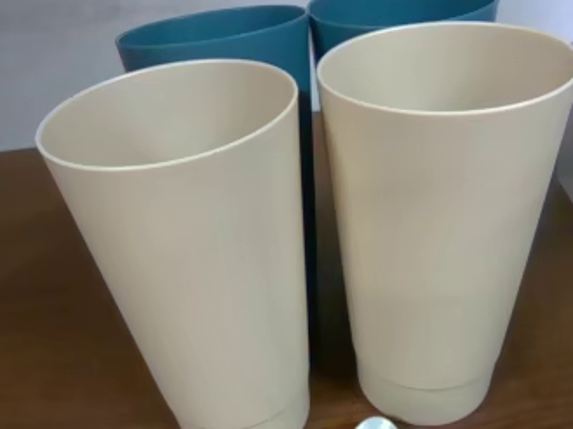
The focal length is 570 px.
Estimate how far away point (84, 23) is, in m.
0.540
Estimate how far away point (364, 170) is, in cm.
19.7
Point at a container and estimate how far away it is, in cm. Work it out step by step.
Location: (169, 145)
Edges: (165, 64), (179, 425)
Apparent size = √((179 - 165)² + (425 - 64)²) = 361 px
Real size ≈ 15.8 cm
Depth = focal length × real size / apparent size = 570 × 15.8 / 361 = 24.9 cm
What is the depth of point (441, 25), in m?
0.230
